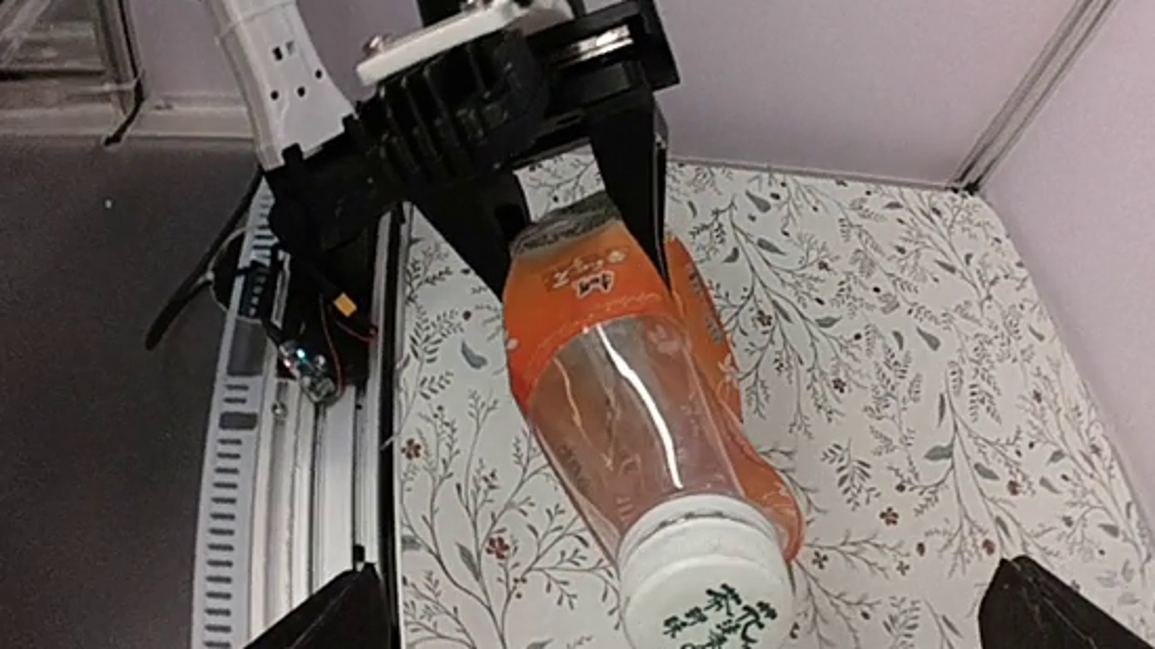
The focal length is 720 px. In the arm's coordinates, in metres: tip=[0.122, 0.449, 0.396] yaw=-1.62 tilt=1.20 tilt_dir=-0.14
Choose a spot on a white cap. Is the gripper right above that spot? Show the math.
White cap: at (706, 587)
Where the gripper would land: (658, 639)
Gap right in the image ≈ 0.006 m
Gap up in the image ≈ 0.007 m
Image right, in the arm's axes = (cos(yaw), sin(yaw)) = (cos(-1.62), sin(-1.62)) = (-0.049, -0.999)
Image up, in the arm's axes = (-sin(yaw), cos(yaw)) = (0.999, -0.049)
Move = gap right · image right + gap up · image up = 0.006 · (-0.049, -0.999) + 0.007 · (0.999, -0.049) = (0.007, -0.006) m
Target = tip + move = (0.122, 0.449) + (0.007, -0.006) = (0.129, 0.443) m
Length of the move = √(0.007² + (-0.006)²) = 0.009 m
Lined up (within 0.02 m)? 0.009 < 0.02, so yes
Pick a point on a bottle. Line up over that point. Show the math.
Bottle: at (622, 377)
Where the gripper would land: (658, 639)
Gap right in the image ≈ -0.007 m
Gap up in the image ≈ 0.057 m
Image right, in the arm's axes = (cos(yaw), sin(yaw)) = (cos(-1.62), sin(-1.62)) = (-0.049, -0.999)
Image up, in the arm's axes = (-sin(yaw), cos(yaw)) = (0.999, -0.049)
Move = gap right · image right + gap up · image up = -0.007 · (-0.049, -0.999) + 0.057 · (0.999, -0.049) = (0.057, 0.004) m
Target = tip + move = (0.122, 0.449) + (0.057, 0.004) = (0.179, 0.453) m
Length of the move = √(0.057² + 0.004²) = 0.057 m
Lined up before moving (within 0.02 m)? 0.057 ≥ 0.02, so no
